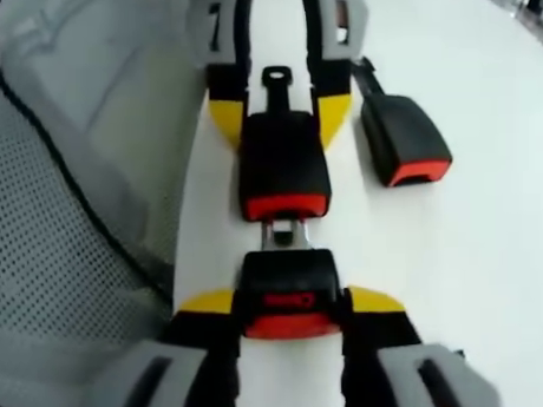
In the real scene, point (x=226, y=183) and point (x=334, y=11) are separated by 12.7 cm, point to point.
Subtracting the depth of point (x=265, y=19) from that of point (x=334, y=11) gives -17.9 cm.
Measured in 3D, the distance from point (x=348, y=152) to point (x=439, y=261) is 10.2 cm.
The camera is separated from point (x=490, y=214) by 14.5 cm.
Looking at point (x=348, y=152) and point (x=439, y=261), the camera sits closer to point (x=439, y=261).
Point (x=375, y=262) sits 14.1 cm from the camera.
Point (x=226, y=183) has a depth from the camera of 16.9 cm.
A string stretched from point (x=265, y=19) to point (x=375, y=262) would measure 32.3 cm.
